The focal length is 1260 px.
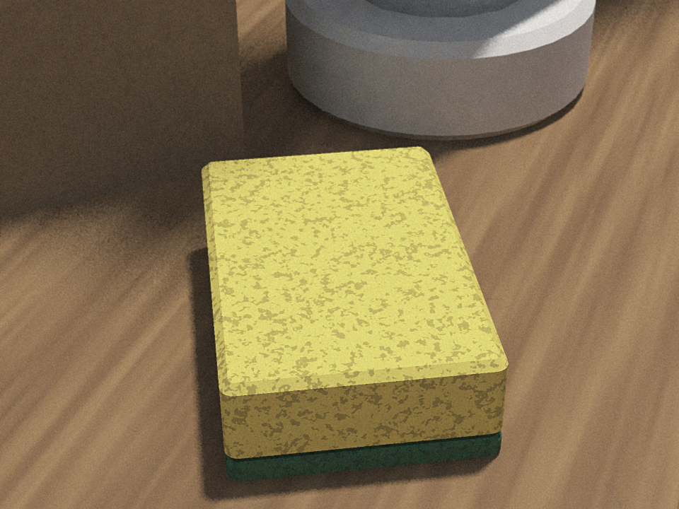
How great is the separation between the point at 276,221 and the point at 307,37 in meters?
0.112

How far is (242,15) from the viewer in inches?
19.39

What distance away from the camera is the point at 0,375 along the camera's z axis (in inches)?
12.40

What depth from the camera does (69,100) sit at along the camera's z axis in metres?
0.363

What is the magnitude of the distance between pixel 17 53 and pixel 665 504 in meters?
0.209

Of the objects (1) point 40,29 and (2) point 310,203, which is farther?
(1) point 40,29

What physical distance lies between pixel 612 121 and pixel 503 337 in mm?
125

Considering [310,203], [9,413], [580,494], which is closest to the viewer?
[580,494]

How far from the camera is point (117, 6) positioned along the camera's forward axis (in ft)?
1.158

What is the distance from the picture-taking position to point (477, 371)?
27.3 cm

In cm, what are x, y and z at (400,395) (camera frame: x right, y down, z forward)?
(1.3, 3.1, 27.4)

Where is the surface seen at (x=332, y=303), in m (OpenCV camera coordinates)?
(-0.002, 0.011, 0.291)

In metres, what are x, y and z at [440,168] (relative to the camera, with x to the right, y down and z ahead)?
(0.032, -0.027, 0.396)

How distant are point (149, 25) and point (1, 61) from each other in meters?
0.043

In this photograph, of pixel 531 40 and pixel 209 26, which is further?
pixel 531 40

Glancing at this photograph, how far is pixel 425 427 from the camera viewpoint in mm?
280

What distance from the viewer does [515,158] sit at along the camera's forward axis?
1.314ft

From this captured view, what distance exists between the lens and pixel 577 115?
0.423 meters

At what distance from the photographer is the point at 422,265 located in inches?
11.94

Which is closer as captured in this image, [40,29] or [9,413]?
[9,413]

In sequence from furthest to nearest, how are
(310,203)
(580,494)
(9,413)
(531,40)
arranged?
(531,40) → (310,203) → (9,413) → (580,494)

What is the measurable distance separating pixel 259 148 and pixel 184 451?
140mm

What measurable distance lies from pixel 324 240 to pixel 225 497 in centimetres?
7.0
